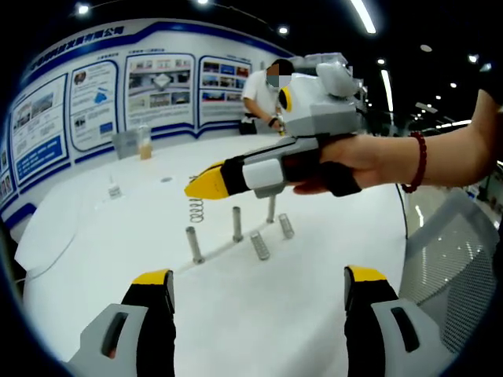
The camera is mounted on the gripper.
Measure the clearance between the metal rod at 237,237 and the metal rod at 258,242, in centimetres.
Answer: 1.2
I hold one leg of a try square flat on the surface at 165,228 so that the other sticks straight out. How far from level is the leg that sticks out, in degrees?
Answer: 90
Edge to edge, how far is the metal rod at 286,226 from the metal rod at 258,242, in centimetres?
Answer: 3.9
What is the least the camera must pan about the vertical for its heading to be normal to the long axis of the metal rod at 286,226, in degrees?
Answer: 80
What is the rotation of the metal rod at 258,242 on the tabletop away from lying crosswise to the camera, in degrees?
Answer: 73
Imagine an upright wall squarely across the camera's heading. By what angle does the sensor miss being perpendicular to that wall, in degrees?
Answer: 64
